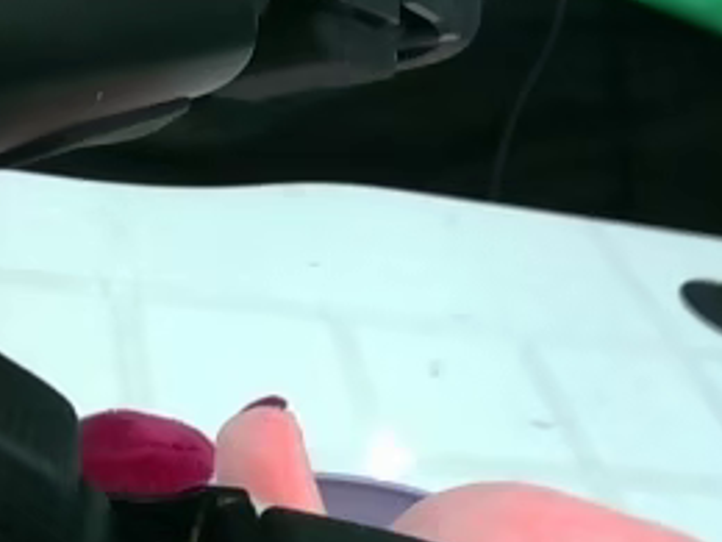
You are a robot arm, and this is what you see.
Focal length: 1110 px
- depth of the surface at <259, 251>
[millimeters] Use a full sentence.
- The surface at <259, 251> appears at a camera distance of 506 millimeters.
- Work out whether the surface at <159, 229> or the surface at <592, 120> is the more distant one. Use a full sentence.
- When the surface at <159, 229> and the surface at <592, 120> are compared by camera distance, the farther is the surface at <592, 120>.
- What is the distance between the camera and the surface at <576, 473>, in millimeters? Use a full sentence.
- In camera coordinates, the surface at <576, 473> has a depth of 435 millimeters.
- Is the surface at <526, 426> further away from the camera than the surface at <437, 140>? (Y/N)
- N
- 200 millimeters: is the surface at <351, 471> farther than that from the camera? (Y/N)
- Y
